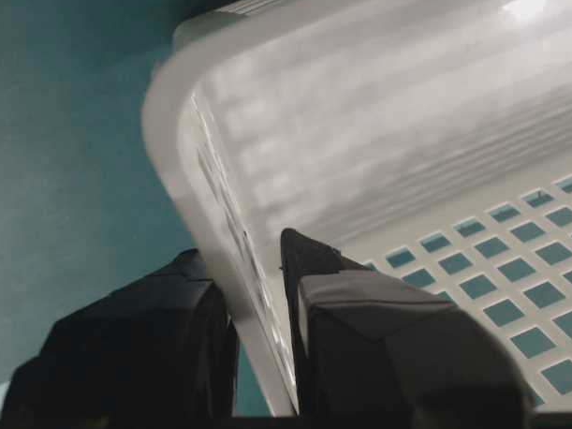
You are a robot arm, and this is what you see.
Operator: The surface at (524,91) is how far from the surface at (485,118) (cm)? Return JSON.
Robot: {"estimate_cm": 2.0}
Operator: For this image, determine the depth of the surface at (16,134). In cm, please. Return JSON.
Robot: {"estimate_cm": 20.5}
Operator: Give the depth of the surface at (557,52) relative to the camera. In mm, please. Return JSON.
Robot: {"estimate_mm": 250}
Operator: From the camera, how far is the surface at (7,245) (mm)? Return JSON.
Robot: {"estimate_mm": 221}
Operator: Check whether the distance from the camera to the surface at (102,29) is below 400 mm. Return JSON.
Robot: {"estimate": true}
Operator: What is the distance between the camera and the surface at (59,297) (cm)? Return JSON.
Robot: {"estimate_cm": 23.6}
